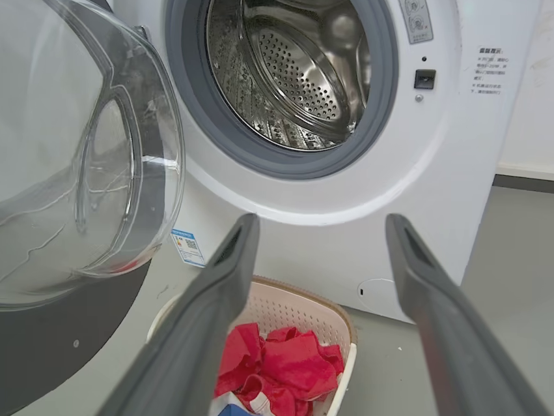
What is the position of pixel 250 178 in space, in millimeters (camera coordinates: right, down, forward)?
(-47, -51, 574)

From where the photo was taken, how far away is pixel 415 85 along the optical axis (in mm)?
363

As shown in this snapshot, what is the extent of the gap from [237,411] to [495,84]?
1.665ft

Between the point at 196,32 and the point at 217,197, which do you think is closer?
the point at 196,32

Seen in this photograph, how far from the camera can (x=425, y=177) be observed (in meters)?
0.41

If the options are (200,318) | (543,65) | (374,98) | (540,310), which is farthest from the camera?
(543,65)

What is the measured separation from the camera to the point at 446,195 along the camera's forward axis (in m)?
0.41

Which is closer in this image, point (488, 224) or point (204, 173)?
point (204, 173)

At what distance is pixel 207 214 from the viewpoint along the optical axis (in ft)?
2.17

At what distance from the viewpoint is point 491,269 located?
705mm

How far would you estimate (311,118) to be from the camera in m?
0.86

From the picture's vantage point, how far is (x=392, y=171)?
1.448 ft

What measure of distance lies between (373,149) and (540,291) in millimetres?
547

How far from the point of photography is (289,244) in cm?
60.7

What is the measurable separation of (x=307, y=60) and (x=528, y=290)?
73.4 centimetres

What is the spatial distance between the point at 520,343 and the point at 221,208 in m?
0.63

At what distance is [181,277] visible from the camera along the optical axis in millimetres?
824

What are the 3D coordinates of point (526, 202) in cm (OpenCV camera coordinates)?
(72.9, -1.6, 86.2)

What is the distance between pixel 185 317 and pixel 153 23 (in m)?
0.52

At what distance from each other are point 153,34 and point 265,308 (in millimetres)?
488

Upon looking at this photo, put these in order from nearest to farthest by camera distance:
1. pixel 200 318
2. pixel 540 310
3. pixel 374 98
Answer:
pixel 200 318 → pixel 374 98 → pixel 540 310

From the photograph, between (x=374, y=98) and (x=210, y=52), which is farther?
(x=210, y=52)

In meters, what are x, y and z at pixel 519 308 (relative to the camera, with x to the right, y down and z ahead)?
(0.506, 0.210, 0.615)
